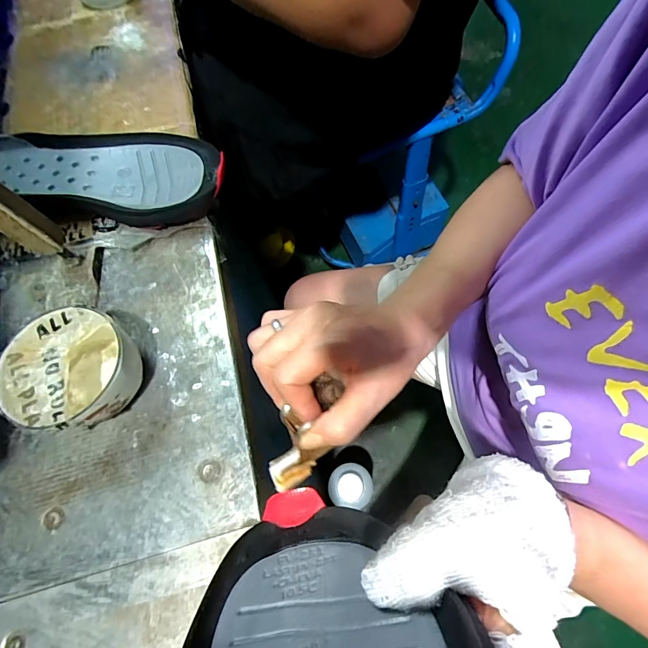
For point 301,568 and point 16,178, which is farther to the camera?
point 16,178

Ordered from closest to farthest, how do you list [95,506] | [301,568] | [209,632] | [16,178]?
[209,632], [301,568], [95,506], [16,178]

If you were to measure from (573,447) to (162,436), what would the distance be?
13.49 inches

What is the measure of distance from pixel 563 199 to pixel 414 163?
0.526 m

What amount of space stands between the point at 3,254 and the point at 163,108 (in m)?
0.270

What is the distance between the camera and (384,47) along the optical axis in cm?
36.7

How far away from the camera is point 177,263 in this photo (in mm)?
447

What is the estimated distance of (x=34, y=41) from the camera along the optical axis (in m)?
0.661

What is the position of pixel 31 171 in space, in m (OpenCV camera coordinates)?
(-0.346, -0.182, 0.488)

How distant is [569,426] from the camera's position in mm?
225

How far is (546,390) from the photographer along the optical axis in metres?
0.240

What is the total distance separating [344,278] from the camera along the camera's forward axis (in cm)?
58.2

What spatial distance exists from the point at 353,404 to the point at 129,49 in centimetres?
67.4

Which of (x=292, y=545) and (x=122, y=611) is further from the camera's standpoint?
(x=122, y=611)

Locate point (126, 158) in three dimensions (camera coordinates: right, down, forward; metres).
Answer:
(-0.237, -0.202, 0.490)

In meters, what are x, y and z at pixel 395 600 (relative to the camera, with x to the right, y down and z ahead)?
(0.030, 0.115, 0.156)

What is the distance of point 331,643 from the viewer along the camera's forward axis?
0.158 metres

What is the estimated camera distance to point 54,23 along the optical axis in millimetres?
682

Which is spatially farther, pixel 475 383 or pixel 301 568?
pixel 475 383

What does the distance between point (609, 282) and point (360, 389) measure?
151 mm

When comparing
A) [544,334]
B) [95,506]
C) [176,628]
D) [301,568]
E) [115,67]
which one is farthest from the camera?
[115,67]

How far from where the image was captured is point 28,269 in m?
0.470

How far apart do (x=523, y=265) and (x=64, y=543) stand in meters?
0.442
